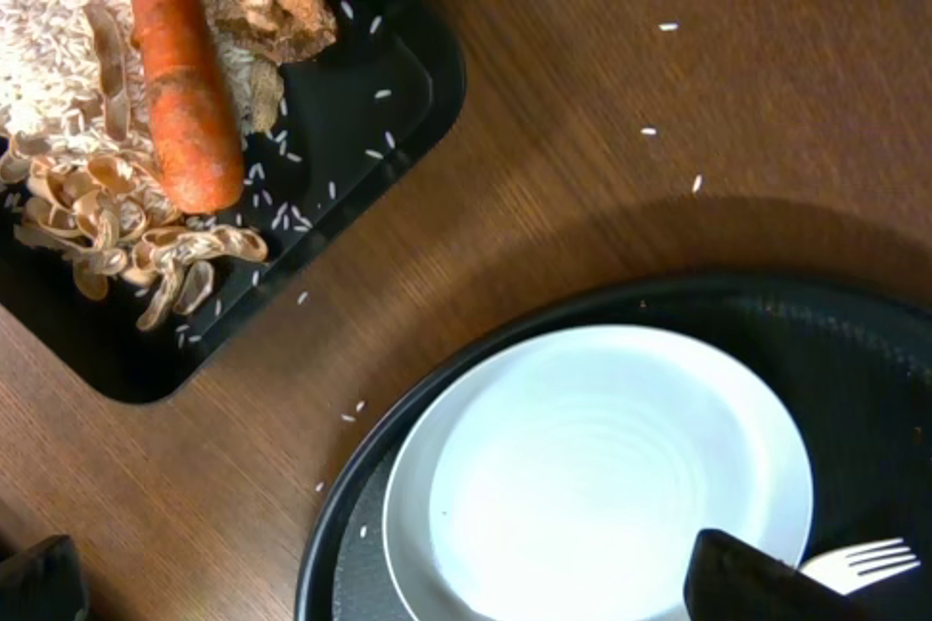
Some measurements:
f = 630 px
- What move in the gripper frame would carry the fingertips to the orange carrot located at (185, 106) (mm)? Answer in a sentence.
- The TCP reaches the orange carrot located at (185, 106) after a tool-frame translation of 72 millimeters to the left, 52 millimeters up and 161 millimeters forward.
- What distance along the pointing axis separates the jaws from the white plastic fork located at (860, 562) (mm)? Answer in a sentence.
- The axial distance from the jaws to the white plastic fork located at (860, 562) is 147 millimeters.
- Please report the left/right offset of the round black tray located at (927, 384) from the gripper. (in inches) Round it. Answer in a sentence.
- For the fingers to line up with the round black tray located at (927, 384), the hand should shift 9 inches to the right.
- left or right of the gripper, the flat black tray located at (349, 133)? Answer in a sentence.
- For alignment with the flat black tray located at (349, 133), the direction of travel is left.
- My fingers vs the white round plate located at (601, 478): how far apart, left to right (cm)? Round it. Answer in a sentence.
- Measured left/right from the fingertips, the white round plate located at (601, 478) sits 10 centimeters to the right.
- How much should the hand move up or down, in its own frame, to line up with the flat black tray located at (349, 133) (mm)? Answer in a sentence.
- The up/down move of the end effector in its own frame that lines it up with the flat black tray located at (349, 133) is 39 millimeters up.
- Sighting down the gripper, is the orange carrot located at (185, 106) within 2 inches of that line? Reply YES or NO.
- NO
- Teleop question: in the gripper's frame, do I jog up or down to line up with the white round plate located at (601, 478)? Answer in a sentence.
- For pointing at the white round plate located at (601, 478), the required vertical shift in the end effector's frame is down.
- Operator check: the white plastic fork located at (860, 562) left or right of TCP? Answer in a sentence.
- From the hand's current position, the white plastic fork located at (860, 562) is to the right.
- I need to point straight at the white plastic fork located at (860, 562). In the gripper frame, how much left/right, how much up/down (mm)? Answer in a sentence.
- The alignment correction needed for the white plastic fork located at (860, 562) in the end effector's frame is 223 millimeters to the right and 149 millimeters down.
